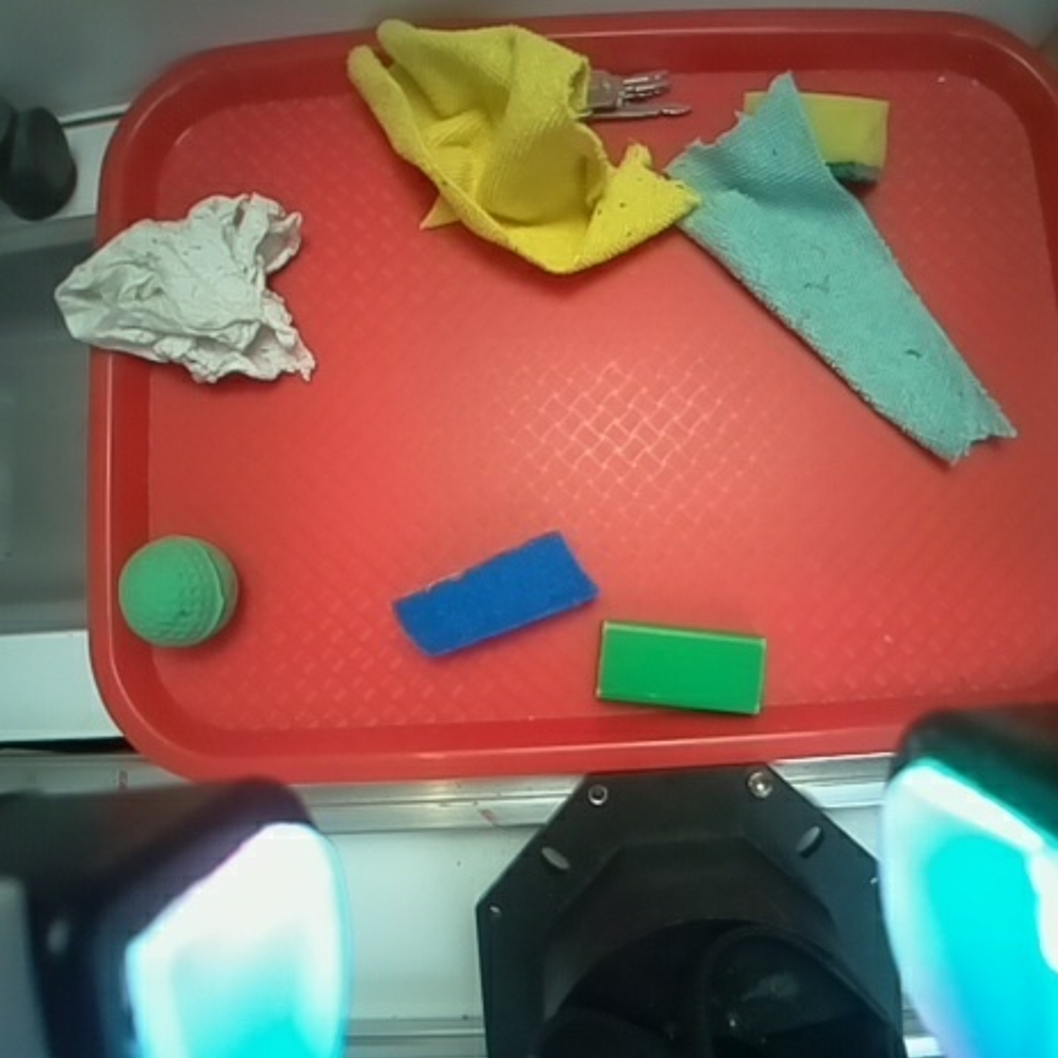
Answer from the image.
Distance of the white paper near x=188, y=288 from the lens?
The white paper near x=188, y=288 sits about 32.5cm away.
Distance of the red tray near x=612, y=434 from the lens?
The red tray near x=612, y=434 sits about 34.2cm away.
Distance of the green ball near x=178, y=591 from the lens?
The green ball near x=178, y=591 sits about 30.3cm away.
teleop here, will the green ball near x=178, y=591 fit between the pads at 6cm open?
yes
